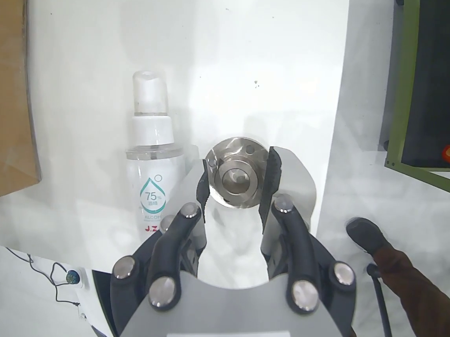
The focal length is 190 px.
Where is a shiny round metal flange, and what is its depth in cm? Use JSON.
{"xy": [237, 162], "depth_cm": 12.4}
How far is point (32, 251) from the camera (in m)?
0.21
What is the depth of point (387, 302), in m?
0.86
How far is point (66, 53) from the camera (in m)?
0.15
